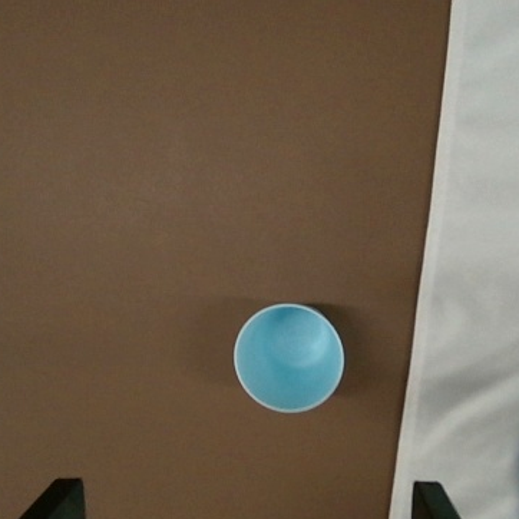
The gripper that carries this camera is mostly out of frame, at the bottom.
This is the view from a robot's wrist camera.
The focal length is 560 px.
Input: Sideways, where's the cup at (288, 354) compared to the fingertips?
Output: right 1.5 centimeters
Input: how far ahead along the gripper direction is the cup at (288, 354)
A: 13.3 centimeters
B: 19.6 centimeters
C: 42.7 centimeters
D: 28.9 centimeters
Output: D
